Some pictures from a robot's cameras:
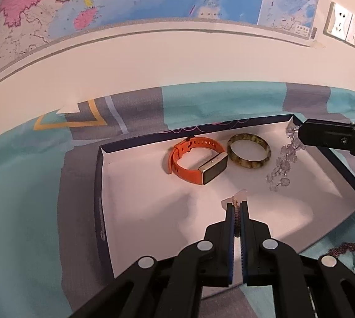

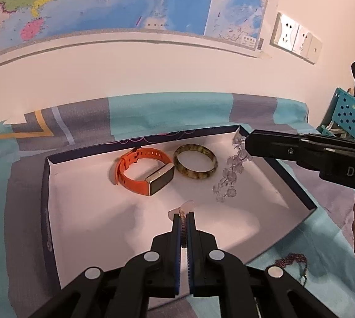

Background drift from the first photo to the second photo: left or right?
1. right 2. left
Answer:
2
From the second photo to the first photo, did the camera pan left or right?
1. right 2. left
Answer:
2
